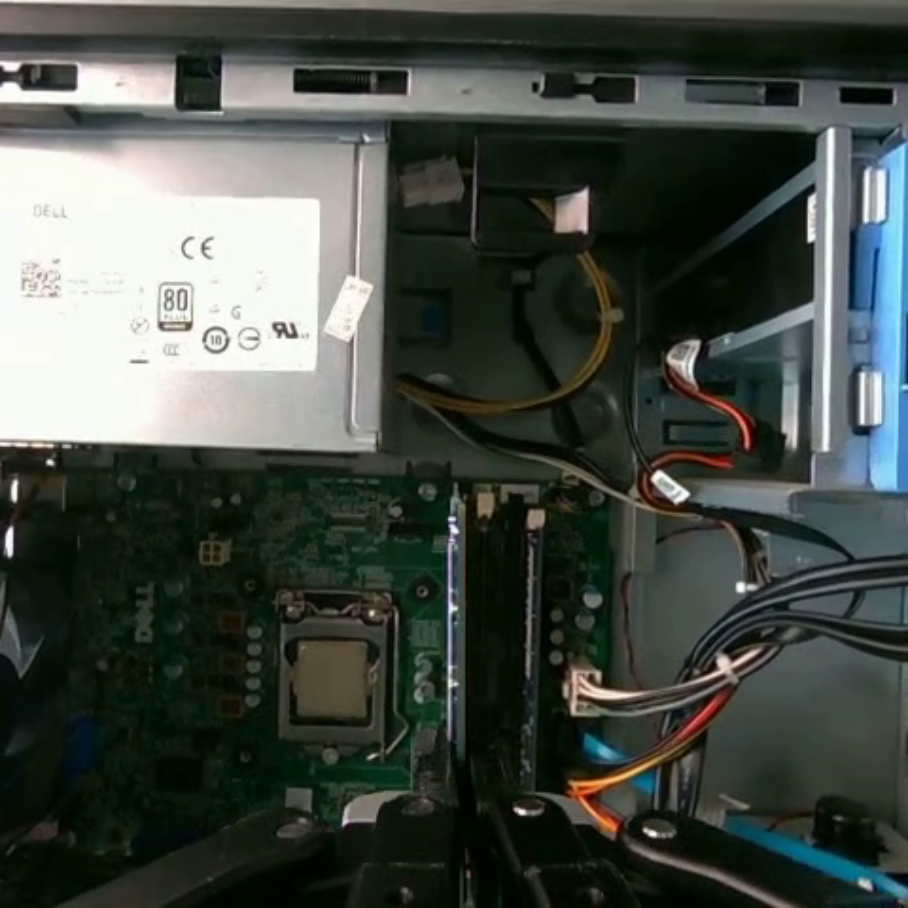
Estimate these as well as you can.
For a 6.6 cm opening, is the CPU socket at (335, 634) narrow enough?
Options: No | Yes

Yes

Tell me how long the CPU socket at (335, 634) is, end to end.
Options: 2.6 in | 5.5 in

2.6 in

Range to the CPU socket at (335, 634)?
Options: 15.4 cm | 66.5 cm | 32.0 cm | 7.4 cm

32.0 cm

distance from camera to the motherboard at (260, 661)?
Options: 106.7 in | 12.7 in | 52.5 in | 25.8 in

12.7 in

